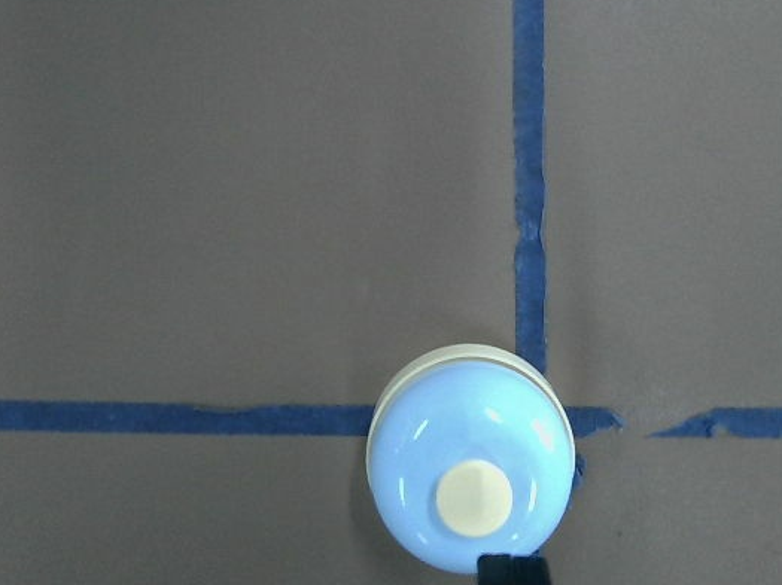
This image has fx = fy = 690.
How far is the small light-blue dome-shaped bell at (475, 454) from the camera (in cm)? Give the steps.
Real size: about 5.9 cm
Endpoints: (372, 489), (570, 423)
Apparent size = sqrt((570 - 372)^2 + (489 - 423)^2) = 209 px
Distance = focal length * real size / apparent size = 690 * 5.9 / 209 = 19.5 cm
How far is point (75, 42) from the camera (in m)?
0.222
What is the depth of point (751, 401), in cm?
22.3
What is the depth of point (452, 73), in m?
0.222
